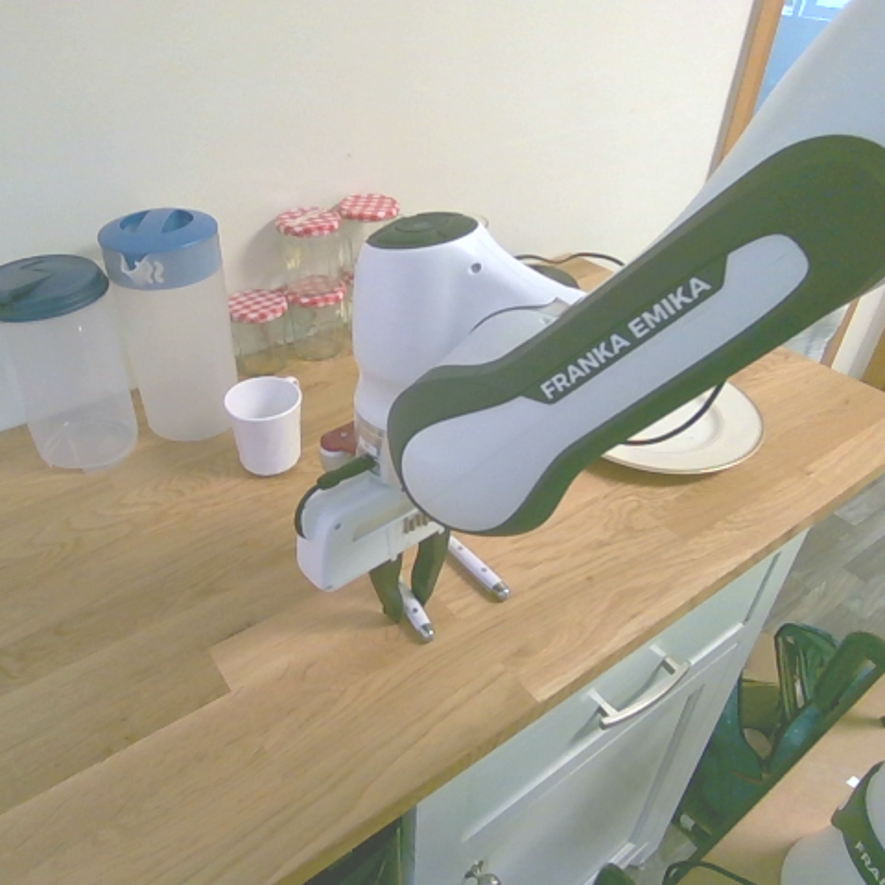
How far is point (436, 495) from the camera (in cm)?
36.8
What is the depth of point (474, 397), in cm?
34.1
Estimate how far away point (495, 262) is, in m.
0.419
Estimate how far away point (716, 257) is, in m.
0.273
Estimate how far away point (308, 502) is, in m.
0.489
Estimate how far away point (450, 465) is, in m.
0.354
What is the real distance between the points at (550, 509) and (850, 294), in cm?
15.5
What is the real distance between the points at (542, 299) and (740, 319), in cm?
14.7
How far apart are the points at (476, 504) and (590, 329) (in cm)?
10.4
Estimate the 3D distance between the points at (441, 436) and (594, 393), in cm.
7.6
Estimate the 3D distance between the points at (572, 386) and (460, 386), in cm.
5.6
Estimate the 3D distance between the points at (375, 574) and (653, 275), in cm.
37.3
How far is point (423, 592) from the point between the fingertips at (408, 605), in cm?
1.7
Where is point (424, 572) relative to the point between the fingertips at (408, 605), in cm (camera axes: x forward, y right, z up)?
-1.6, 1.4, 3.3
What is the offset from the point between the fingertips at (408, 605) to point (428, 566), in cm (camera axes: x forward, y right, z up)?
-2.5, 1.6, 3.9
